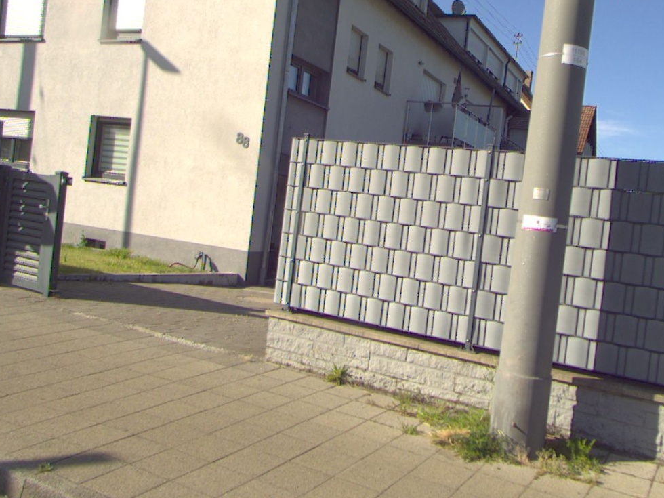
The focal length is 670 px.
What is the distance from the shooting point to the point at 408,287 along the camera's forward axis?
5.20 meters

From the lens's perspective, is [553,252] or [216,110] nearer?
[553,252]

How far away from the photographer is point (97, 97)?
14680 mm

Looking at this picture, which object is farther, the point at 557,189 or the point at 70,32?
the point at 70,32

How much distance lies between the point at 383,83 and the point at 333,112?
3.01 metres

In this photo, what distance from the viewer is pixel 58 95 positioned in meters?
15.2

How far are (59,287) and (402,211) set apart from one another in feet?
17.4

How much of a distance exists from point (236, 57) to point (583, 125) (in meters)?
9.97

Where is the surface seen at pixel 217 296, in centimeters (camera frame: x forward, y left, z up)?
(1014, 169, -67)

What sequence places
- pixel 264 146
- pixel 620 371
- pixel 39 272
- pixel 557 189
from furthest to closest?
1. pixel 264 146
2. pixel 39 272
3. pixel 620 371
4. pixel 557 189

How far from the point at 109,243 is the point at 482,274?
11.2 meters

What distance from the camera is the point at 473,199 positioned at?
4.93 m

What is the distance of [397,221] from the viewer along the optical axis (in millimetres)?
5283

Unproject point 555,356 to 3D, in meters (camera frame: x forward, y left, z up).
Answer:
(4.12, -1.41, -0.65)

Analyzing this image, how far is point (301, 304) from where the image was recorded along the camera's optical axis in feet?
18.9

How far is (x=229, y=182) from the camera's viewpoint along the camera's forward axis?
42.7 ft

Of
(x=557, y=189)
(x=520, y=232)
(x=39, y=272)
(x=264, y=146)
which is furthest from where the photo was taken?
(x=264, y=146)

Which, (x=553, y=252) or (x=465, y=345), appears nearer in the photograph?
(x=553, y=252)

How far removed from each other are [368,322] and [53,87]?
12.5m

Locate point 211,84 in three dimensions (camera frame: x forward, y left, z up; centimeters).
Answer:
(1323, 234, 310)

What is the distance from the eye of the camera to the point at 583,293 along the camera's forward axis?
4497 mm

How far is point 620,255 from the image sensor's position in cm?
439

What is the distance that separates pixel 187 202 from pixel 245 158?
1.57 metres
